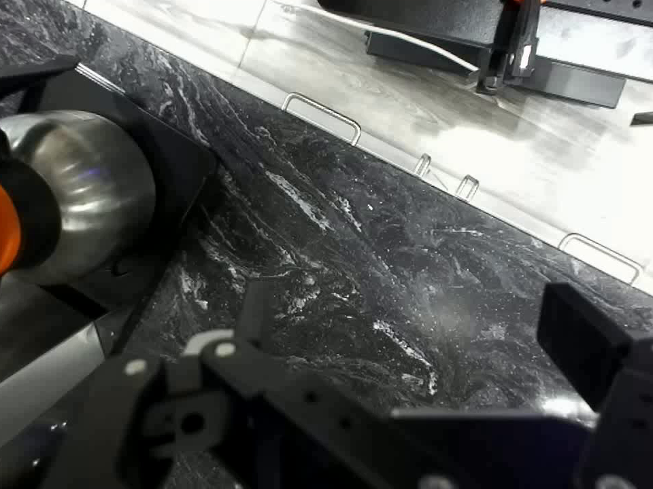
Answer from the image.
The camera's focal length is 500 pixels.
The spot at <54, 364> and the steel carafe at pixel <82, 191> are 0.217 m apart.
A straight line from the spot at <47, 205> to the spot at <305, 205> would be 0.248 m long.
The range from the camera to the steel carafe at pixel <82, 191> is 0.441 m.
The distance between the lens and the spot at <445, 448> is 0.087 m.
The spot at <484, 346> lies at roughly 0.553 m from the camera.
